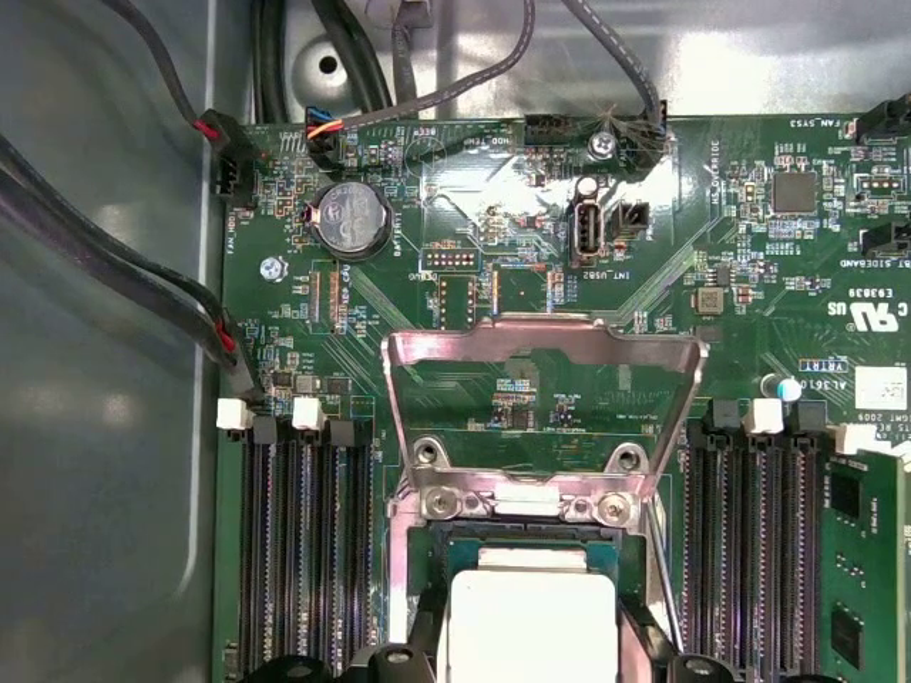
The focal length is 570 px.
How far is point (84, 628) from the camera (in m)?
0.119
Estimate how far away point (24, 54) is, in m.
0.101
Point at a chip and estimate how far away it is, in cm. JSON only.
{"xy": [792, 188], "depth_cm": 15.3}
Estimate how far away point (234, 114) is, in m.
0.175
